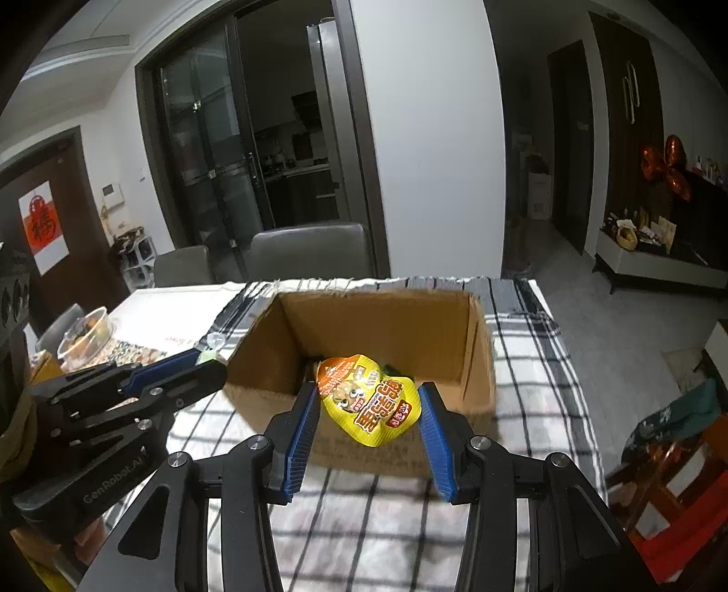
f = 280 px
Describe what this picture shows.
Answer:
A gripper with blue-lined fingers holds a yellow and orange snack packet in front of an open cardboard box on a table with a plaid cloth, in a home with a glass sliding door behind.
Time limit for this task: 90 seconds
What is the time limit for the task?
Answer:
90 seconds
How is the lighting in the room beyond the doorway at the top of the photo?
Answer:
Quite dim.
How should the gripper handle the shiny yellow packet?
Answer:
Hold it gently but securely so the wrapper doesn't get crushed or slip out.
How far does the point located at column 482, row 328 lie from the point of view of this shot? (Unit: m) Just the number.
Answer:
0.23
